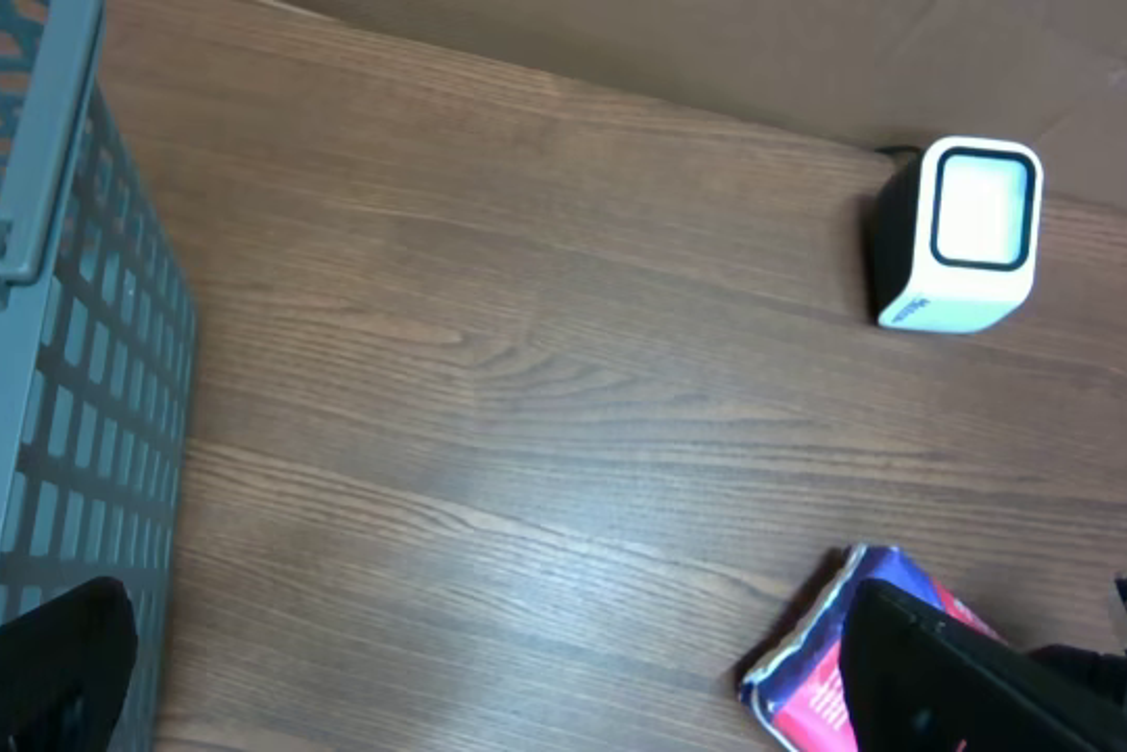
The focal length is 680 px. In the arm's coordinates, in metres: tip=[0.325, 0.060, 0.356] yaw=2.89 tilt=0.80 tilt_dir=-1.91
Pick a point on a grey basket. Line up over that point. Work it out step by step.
Grey basket: pixel (3, 314)
Where the gripper would land: (425, 615)
Gap right in the image: about -0.139 m
Gap up in the image: about 0.087 m
Image right, in the arm's axes = (cos(yaw), sin(yaw)) = (cos(2.89), sin(2.89)) = (-0.969, 0.249)
Image up, in the arm's axes = (-sin(yaw), cos(yaw)) = (-0.249, -0.969)
Move = gap right * image right + gap up * image up = -0.139 * (-0.969, 0.249) + 0.087 * (-0.249, -0.969) = (0.113, -0.119) m
Goal = tip + move = (0.325, 0.060) + (0.113, -0.119) = (0.438, -0.059) m
Length of the move = sqrt(0.113^2 + (-0.119)^2) = 0.164 m
Lined up already (within 0.02 m)? 0.164 >= 0.02, so no
